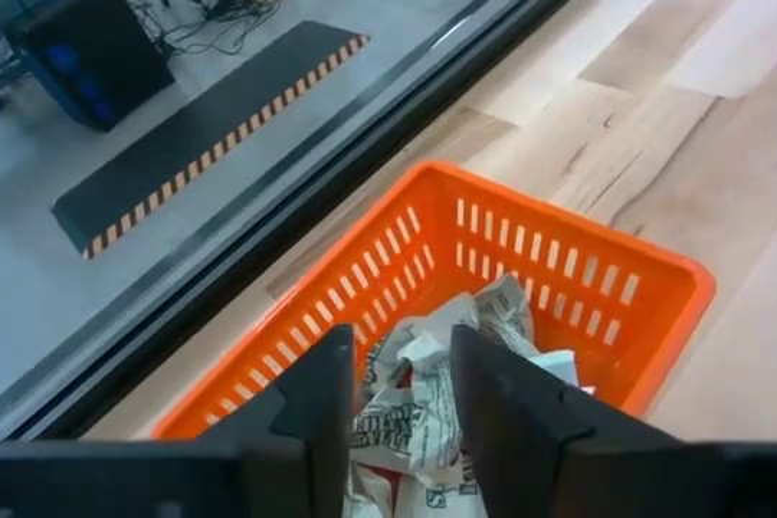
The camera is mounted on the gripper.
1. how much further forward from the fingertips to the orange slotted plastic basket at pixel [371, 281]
Approximately 8.4 centimetres
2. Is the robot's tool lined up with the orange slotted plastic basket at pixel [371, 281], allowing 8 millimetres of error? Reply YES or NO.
NO
